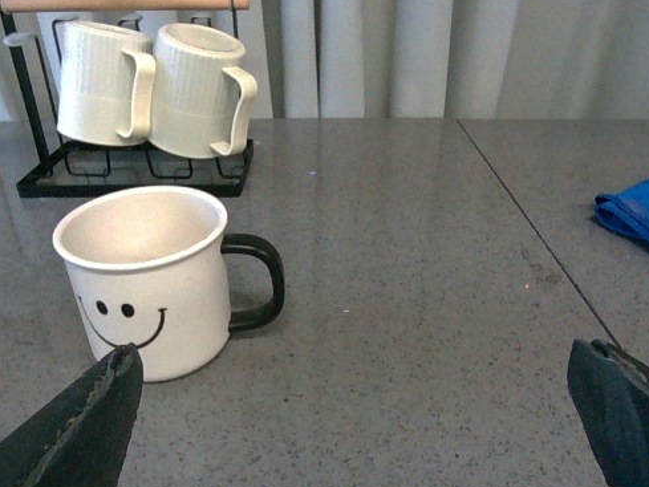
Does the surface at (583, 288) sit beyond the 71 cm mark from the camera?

No

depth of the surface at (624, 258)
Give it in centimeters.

43.7 cm

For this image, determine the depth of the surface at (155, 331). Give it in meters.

0.283 m

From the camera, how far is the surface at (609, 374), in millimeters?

90 mm

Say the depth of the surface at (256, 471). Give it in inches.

10.2 in

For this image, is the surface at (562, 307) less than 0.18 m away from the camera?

No

